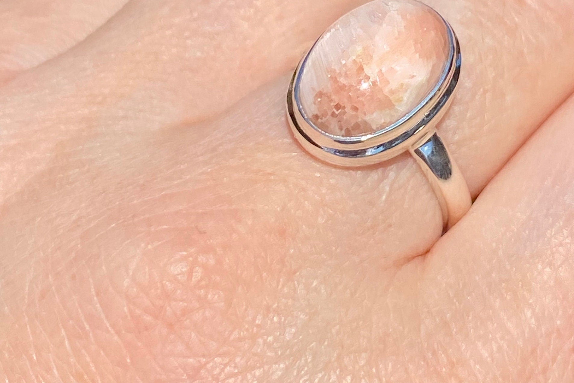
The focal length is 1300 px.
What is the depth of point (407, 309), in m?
0.117
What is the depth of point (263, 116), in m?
0.123
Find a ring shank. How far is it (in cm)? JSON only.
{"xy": [444, 179], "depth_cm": 12.1}
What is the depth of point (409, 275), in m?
0.119
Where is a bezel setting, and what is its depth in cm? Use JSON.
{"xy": [383, 136], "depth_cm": 11.6}
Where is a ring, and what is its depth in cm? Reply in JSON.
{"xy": [381, 94], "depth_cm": 11.7}
